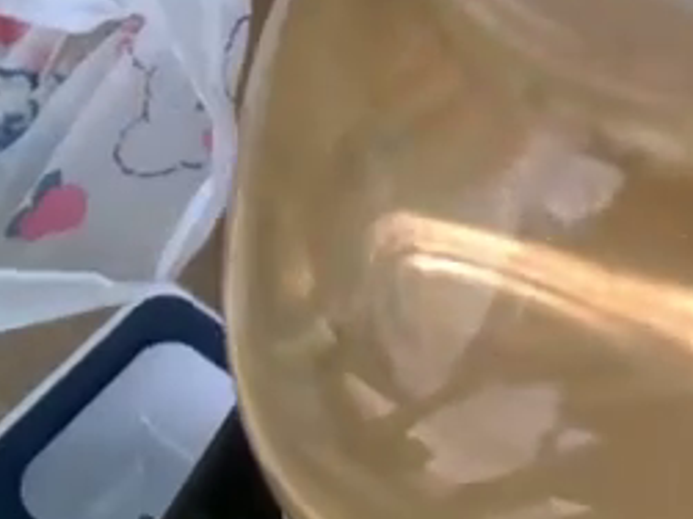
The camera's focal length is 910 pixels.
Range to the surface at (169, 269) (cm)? I'd estimate 35.5 centimeters.
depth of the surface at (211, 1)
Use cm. That's 39.6 centimeters.
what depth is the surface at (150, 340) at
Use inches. Looks like 12.8 inches.
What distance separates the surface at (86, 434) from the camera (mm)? Depth: 302 millimeters.
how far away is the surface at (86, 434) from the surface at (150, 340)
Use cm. My estimate is 3.9 centimeters.
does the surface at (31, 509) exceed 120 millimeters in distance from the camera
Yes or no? yes
